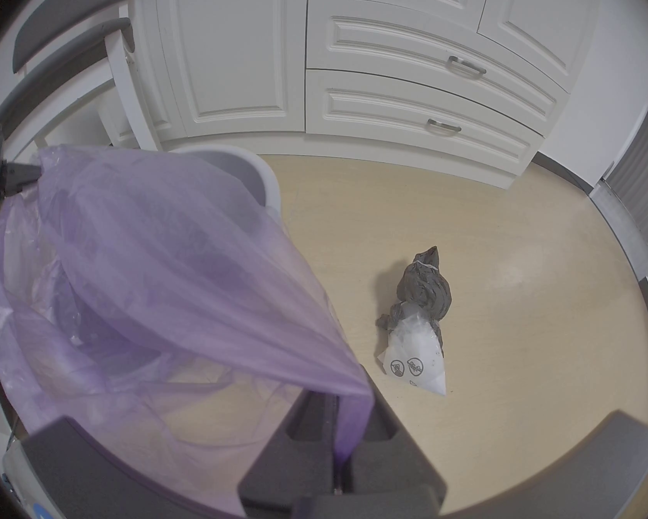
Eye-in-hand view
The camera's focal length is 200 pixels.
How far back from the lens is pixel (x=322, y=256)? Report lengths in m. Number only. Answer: 0.40
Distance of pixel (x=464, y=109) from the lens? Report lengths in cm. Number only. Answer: 39
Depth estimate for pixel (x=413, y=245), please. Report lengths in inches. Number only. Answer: 16
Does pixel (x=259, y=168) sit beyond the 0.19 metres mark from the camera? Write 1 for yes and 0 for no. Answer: 0
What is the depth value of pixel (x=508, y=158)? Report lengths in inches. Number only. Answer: 19
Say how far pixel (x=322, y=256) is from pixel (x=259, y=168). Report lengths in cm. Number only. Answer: 26
